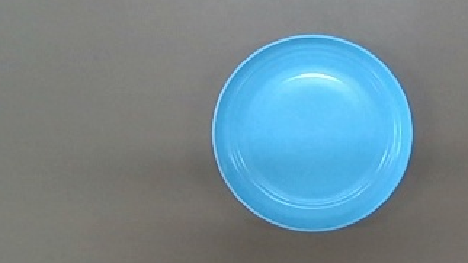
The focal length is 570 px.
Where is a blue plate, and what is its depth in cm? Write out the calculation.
Position in the image: (311, 115)
Edge pixels: (212, 132), (412, 132)
Size in pixels = 412 − 212 = 200 px
Real size ≈ 19.7 cm
Distance = focal length × real size ÷ size in pixels = 570 × 19.7 ÷ 200 = 56.1 cm
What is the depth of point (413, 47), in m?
0.568
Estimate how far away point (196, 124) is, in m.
0.581
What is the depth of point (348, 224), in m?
0.562
